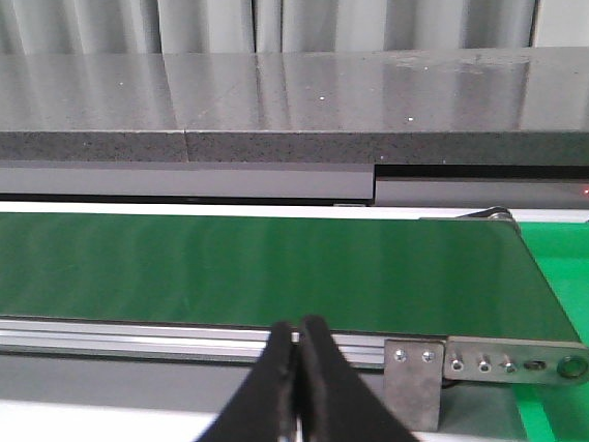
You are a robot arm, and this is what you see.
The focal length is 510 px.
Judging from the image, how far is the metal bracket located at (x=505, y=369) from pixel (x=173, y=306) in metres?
Somewhere around 0.201 m.
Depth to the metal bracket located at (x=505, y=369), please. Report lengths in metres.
Its depth is about 0.278 m.
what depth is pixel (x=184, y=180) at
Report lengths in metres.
Approximately 0.625 m.
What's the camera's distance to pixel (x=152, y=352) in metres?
The depth is 0.321 m.
